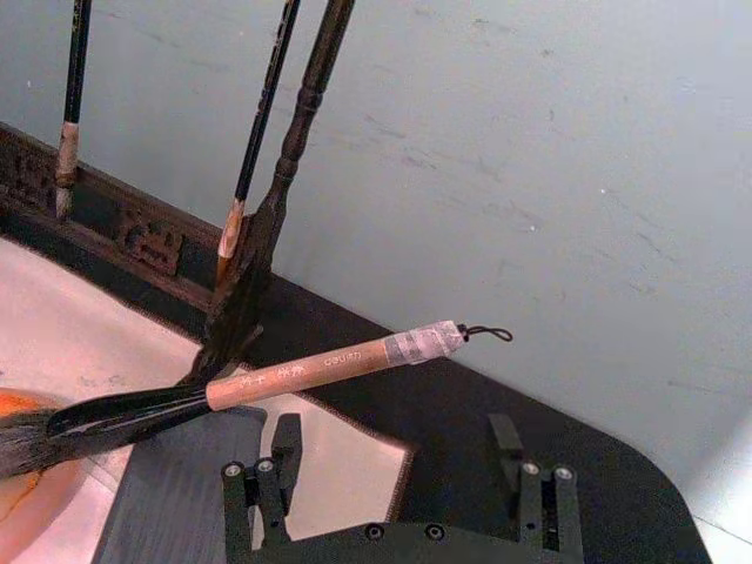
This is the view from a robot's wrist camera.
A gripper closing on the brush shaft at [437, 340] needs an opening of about 0.013 m.
